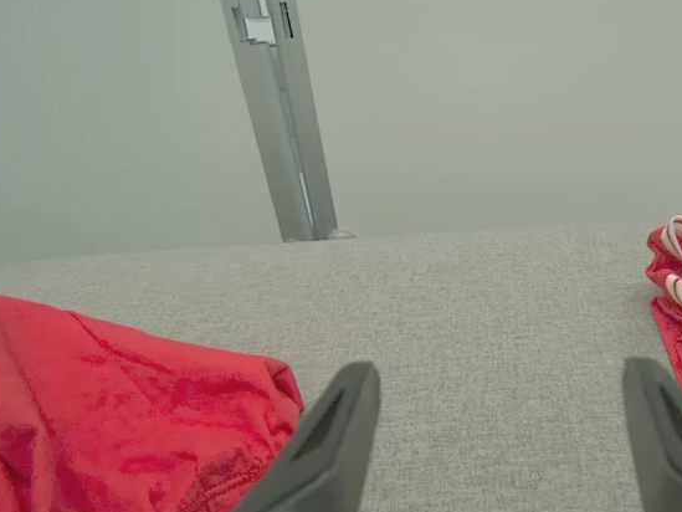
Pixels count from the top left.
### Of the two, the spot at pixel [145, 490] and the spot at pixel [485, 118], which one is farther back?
The spot at pixel [485, 118].

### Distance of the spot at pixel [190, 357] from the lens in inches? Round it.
Roughly 10in.

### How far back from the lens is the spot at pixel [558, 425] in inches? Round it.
Roughly 10in.

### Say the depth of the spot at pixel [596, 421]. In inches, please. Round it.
Roughly 10in.

